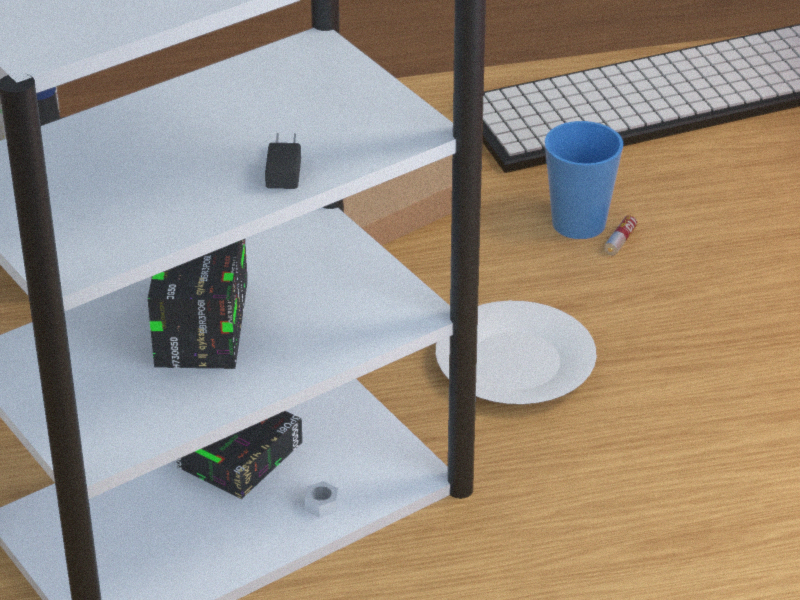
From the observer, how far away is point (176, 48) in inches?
158.37

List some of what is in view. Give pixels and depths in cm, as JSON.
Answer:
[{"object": "box", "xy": [245, 454], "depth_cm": 176.7}, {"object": "plate", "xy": [527, 352], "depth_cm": 192.5}]

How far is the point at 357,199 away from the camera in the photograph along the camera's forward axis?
2.06 metres

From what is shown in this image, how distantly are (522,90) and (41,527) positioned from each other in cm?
76.3

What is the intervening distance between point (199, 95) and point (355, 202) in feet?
1.51

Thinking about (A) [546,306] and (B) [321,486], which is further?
(A) [546,306]

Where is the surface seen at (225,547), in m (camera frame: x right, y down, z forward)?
(-0.140, 0.199, 1.723)

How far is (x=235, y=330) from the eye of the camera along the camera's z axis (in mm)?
1624

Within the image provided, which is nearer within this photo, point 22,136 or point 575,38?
point 22,136

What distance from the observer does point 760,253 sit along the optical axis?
2045 millimetres

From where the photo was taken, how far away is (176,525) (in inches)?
68.63

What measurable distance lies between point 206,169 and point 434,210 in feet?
1.86

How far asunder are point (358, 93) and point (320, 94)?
2.9 centimetres

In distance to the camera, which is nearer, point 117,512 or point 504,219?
point 117,512

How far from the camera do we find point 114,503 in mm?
1763

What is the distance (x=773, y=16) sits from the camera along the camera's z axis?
4.11m

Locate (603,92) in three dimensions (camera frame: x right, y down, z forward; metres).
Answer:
(0.212, -0.216, 2.233)

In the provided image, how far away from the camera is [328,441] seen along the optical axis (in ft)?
5.98
